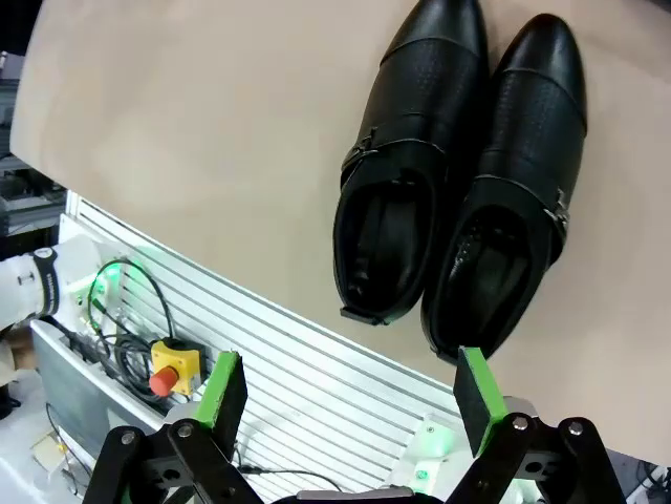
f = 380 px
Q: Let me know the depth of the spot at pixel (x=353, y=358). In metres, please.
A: Estimated at 0.515 metres.
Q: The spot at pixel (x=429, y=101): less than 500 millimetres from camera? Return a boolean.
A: True
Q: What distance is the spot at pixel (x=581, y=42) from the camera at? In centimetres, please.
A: Maybe 23.0 centimetres.
